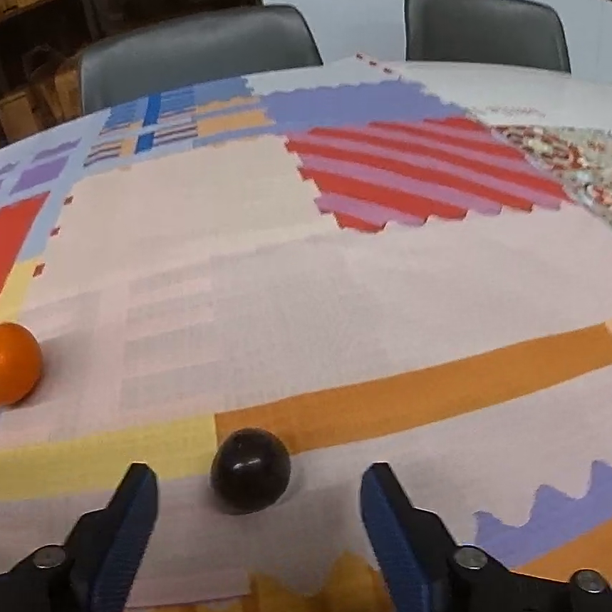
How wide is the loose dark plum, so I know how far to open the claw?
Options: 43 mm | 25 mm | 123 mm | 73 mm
25 mm
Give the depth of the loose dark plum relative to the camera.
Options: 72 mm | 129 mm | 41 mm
129 mm
